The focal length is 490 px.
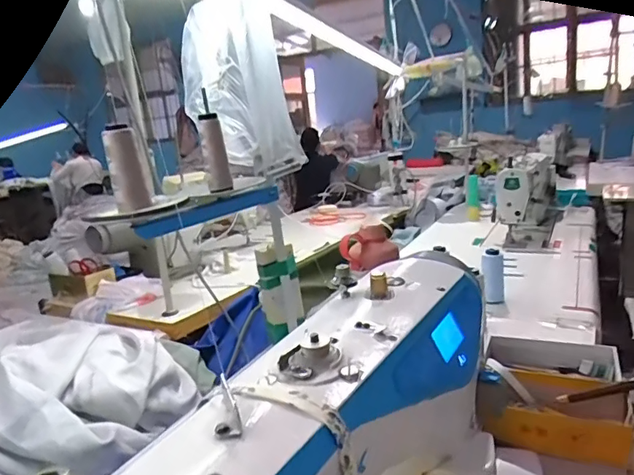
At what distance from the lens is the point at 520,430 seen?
0.532 meters

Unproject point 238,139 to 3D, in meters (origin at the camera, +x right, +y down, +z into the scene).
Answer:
(-0.120, -0.150, 0.742)

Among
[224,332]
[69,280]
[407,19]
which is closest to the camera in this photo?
[224,332]

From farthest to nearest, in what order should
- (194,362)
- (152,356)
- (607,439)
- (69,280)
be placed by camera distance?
(69,280), (194,362), (152,356), (607,439)

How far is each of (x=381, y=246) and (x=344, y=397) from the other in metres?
0.359

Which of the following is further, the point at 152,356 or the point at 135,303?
the point at 135,303

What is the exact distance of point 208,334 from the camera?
3.684ft

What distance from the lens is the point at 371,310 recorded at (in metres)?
0.407

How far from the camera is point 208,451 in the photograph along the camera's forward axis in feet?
0.818

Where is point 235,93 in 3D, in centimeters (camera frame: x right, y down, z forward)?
(-12.0, -21.3, 71.7)

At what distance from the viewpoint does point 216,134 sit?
2.150 ft

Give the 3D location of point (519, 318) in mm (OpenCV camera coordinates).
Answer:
(386, 153, 922)

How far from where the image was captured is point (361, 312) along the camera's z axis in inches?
16.04

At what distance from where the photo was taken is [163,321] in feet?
3.540

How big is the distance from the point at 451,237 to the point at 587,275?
1.255ft

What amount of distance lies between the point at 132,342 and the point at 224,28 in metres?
0.553

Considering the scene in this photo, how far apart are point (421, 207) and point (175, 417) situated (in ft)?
4.756

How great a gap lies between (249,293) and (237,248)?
1.948 ft

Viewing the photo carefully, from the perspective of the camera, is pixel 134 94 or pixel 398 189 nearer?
pixel 134 94

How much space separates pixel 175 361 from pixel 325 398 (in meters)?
0.740

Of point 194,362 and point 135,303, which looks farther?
point 135,303

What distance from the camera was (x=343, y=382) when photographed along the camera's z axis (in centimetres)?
30.2

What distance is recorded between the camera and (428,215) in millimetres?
1990
